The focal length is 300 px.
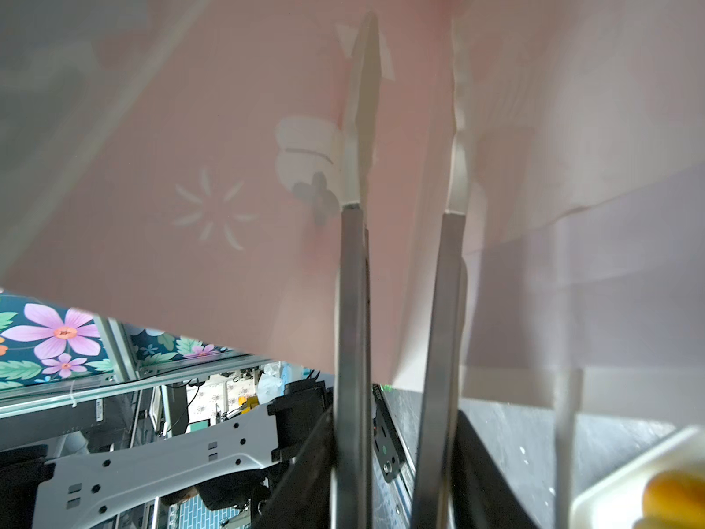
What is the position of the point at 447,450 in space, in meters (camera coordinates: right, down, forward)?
(0.026, 0.047, 0.078)

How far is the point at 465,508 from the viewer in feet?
0.234

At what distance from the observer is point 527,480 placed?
0.211 meters

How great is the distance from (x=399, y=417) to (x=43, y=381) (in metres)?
0.702

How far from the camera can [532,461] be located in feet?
0.674

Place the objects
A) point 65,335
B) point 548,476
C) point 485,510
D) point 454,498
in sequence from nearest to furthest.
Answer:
point 485,510 < point 454,498 < point 548,476 < point 65,335

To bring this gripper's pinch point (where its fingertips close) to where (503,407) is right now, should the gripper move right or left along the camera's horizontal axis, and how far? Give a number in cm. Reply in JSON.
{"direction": "right", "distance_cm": 11.1}

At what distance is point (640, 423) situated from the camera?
5.47 inches

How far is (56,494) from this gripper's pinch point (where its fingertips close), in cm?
37.0

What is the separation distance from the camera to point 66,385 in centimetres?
67.0

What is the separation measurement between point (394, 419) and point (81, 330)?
60.8 cm

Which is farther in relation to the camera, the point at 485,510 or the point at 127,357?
the point at 127,357

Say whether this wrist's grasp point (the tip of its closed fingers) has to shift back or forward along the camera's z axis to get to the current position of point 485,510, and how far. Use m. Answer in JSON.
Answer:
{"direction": "back", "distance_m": 0.037}

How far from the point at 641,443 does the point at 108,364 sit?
84.1cm

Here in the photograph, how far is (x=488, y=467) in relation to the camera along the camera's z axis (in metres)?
0.067

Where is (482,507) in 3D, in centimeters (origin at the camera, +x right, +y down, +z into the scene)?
(2.7, 4.7, 5.9)

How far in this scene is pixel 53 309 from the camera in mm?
602

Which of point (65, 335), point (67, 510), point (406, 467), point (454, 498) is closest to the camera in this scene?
point (454, 498)

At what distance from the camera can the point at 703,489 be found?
104 millimetres

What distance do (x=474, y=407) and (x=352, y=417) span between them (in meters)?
0.227

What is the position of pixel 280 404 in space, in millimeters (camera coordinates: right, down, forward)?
(-86, 165, 393)

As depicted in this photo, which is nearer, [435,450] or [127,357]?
[435,450]

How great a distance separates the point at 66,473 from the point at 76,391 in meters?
0.449

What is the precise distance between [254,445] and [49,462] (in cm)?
17.3

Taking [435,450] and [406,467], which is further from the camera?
[406,467]

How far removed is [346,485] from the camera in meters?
0.077

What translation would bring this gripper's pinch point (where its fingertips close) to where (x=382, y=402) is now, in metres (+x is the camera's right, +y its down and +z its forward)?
(0.035, 0.142, 0.343)
